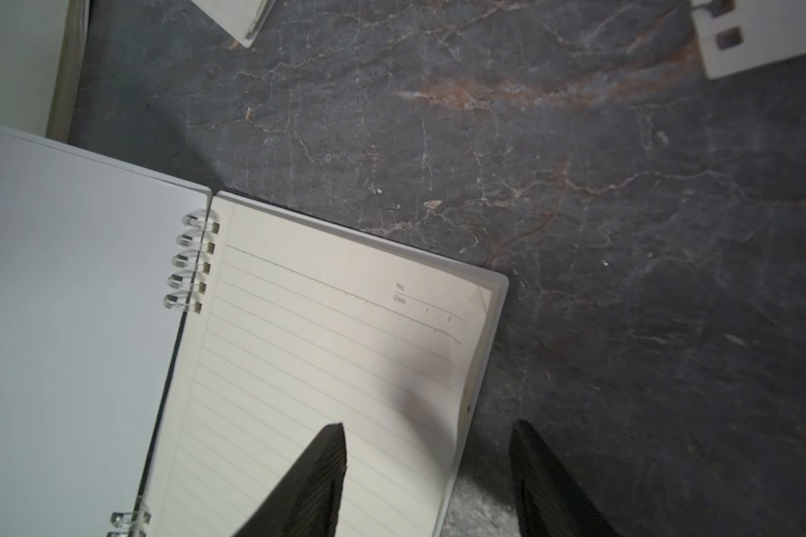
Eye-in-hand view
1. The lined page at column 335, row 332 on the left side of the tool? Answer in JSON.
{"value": true}
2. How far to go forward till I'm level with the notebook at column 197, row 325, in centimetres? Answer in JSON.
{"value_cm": 7.1}
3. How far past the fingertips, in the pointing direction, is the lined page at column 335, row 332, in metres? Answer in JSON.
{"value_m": 0.046}
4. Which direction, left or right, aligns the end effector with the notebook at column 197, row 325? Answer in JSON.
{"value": "left"}
